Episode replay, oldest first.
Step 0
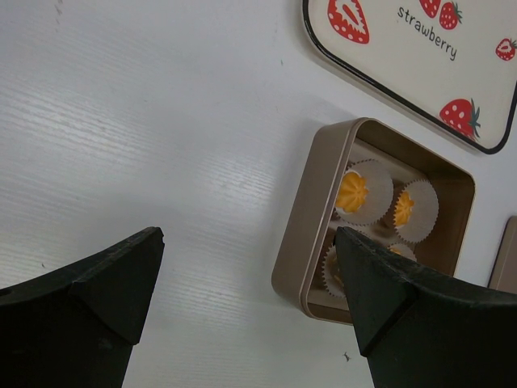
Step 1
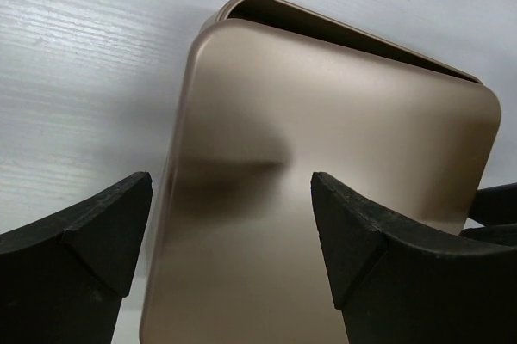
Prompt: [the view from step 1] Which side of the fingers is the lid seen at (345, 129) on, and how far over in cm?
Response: I'd say 6 cm to the right.

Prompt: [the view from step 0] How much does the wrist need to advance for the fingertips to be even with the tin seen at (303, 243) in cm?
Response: The tin seen at (303, 243): 6 cm.

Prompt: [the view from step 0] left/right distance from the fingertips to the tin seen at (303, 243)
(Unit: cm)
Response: Just about 4 cm to the right.

